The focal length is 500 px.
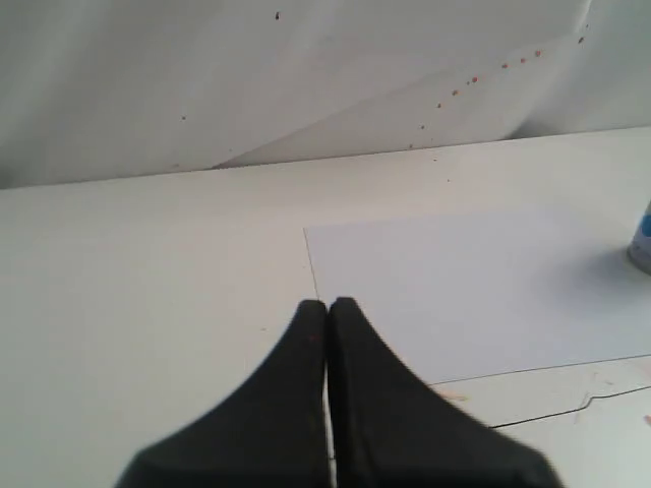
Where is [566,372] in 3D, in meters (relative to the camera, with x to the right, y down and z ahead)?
(0.195, 0.122, 0.408)

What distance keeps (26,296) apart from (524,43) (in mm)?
625

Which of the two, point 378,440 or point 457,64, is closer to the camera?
point 378,440

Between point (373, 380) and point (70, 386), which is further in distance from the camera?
point (70, 386)

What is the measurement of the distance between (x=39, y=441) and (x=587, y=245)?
20.99 inches

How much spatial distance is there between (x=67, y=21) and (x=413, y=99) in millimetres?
403

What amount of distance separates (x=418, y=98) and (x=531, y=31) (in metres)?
0.15

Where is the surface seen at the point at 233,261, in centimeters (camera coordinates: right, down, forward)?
(-9.3, 4.1, 51.1)

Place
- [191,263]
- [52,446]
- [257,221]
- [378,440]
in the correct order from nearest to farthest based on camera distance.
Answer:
[378,440]
[52,446]
[191,263]
[257,221]

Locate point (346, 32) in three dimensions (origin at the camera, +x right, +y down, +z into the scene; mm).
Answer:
(25, -216, 573)

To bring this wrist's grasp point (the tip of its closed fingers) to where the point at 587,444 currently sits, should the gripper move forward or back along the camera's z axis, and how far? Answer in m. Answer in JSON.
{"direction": "forward", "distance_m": 0.240}

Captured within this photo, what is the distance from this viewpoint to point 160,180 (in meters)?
0.63

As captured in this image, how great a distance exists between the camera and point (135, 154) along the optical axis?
2.027 feet

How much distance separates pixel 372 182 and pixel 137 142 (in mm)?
292

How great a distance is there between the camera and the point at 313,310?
108 mm

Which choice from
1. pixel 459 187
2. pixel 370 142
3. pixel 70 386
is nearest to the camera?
pixel 70 386

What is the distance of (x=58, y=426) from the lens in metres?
0.37

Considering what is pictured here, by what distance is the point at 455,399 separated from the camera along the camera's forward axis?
387mm

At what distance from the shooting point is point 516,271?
50.5cm

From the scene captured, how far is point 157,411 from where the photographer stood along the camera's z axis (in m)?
0.38

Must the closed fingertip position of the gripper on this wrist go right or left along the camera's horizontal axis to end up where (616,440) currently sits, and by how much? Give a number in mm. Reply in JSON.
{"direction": "right", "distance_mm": 208}

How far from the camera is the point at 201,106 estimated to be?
1.952ft

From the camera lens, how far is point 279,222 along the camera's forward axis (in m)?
0.57

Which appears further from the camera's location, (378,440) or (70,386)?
(70,386)

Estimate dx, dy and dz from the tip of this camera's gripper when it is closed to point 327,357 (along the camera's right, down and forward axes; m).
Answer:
(-0.001, -0.005, -0.022)

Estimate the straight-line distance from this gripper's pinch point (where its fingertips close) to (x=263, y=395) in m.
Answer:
0.05

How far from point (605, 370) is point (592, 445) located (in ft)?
0.24
